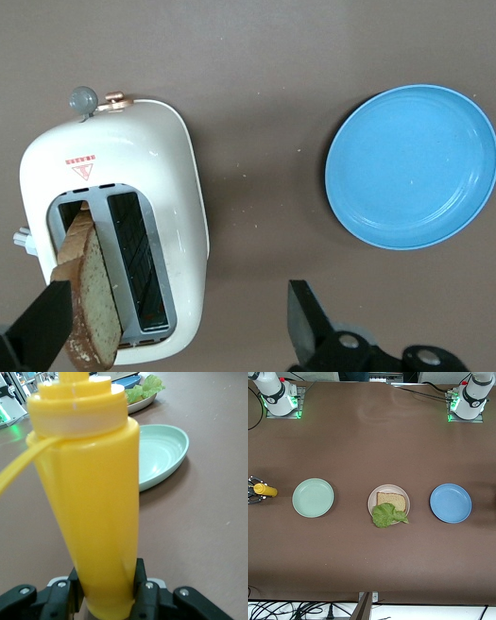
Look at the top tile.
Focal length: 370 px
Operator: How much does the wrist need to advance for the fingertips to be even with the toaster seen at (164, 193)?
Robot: 128 millimeters
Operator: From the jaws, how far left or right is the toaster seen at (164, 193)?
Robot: left 22 millimeters
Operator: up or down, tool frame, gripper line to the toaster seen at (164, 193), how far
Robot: up 16 millimeters
